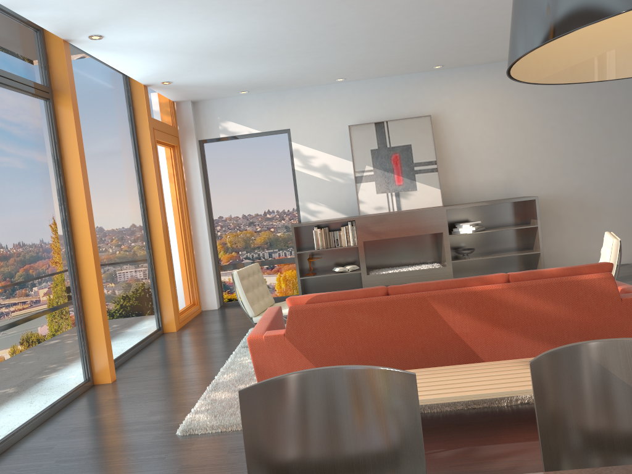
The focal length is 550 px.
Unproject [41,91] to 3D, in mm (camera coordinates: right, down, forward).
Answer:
(-2378, -1224, 4743)

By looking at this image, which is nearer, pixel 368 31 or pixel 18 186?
pixel 18 186

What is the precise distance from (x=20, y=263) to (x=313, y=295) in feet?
7.75

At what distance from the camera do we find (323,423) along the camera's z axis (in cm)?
155

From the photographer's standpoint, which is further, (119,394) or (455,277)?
(455,277)

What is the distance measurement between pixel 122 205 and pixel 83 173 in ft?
4.24

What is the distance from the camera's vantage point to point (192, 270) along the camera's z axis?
812 cm

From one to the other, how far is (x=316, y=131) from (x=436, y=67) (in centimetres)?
194

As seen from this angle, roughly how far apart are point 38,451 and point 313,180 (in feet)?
17.7

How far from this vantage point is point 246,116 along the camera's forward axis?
8230 millimetres

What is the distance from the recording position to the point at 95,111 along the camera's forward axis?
230 inches

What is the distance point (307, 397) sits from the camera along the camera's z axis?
61.3 inches

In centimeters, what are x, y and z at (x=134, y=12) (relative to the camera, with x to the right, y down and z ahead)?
(-148, -179, 445)

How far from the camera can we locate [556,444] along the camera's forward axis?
1449 millimetres

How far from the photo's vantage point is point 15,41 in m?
4.48

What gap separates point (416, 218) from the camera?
7518 millimetres

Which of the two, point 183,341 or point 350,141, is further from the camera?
point 350,141

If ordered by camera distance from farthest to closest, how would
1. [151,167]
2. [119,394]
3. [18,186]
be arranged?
[151,167] > [119,394] > [18,186]

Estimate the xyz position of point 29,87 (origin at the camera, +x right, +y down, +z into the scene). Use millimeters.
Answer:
(-2386, -1206, 4555)

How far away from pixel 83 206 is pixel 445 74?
215 inches

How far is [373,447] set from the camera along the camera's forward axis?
4.99ft

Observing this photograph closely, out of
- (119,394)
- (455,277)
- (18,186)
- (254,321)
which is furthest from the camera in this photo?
(455,277)

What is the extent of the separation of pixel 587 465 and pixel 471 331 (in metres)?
1.98
